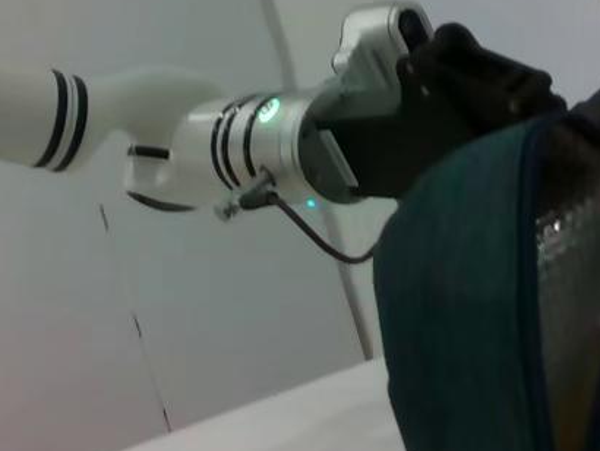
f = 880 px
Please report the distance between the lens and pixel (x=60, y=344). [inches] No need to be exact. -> 54 inches
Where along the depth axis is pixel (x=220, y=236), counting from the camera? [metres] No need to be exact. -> 1.39 metres
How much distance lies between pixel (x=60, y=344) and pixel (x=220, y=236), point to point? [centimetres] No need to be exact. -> 29 centimetres
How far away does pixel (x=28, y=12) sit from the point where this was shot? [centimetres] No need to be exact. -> 132 centimetres
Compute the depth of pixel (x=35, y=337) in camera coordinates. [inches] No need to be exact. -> 53 inches
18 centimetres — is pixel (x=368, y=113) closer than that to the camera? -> no
